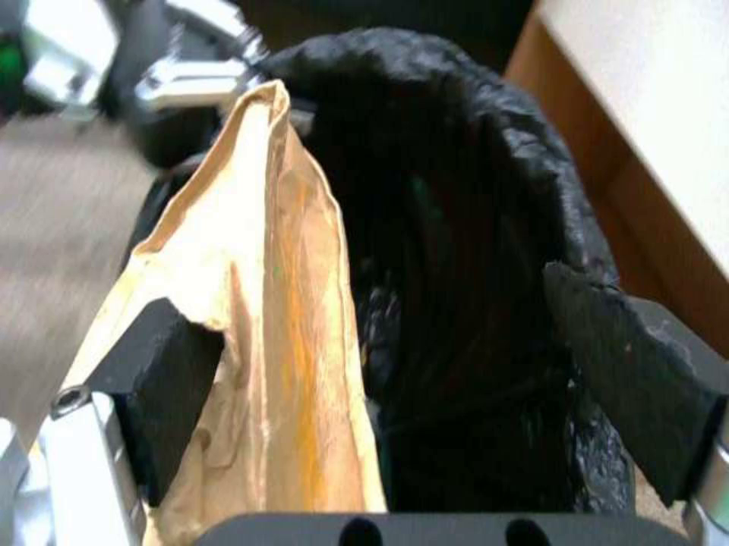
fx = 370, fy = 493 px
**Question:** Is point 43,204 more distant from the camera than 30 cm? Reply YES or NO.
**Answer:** YES

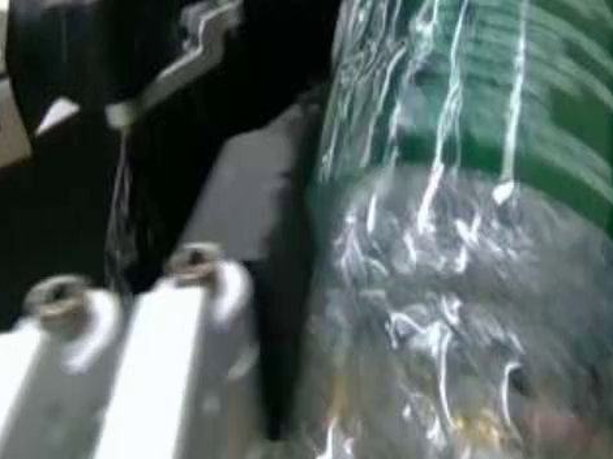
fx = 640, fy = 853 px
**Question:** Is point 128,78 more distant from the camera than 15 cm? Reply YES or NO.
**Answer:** YES

